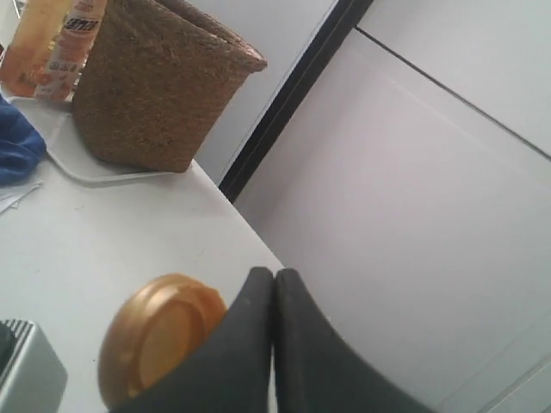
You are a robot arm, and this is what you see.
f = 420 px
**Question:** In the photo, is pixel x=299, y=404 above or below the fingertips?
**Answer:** Below.

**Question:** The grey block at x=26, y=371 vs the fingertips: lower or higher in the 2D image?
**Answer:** Lower.

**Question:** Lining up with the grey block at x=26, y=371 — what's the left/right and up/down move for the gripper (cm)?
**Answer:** 7.2 cm to the left, then 2.2 cm down.

